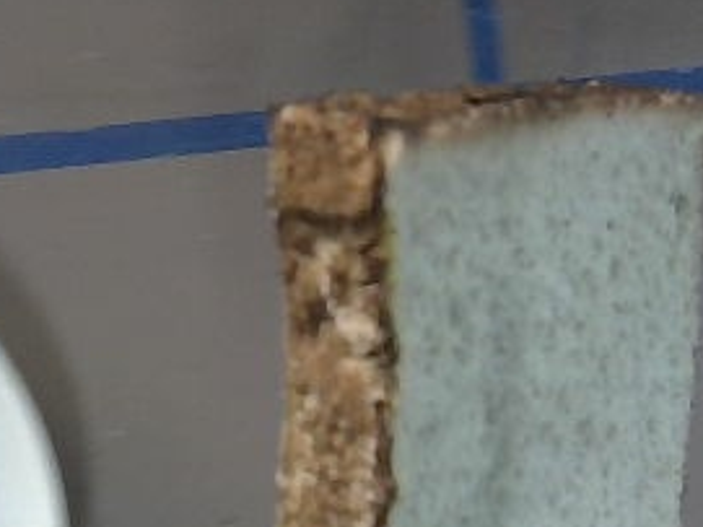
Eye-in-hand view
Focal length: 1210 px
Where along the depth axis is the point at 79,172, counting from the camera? 31.8 centimeters
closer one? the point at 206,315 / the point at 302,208 The point at 302,208
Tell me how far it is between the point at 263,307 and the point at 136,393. 4.3 centimeters
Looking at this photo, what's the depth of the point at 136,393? 32.8 centimeters
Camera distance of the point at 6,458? 29.6 centimeters
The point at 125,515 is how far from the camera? 33.0 centimeters
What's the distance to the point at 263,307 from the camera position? 33.9 centimeters
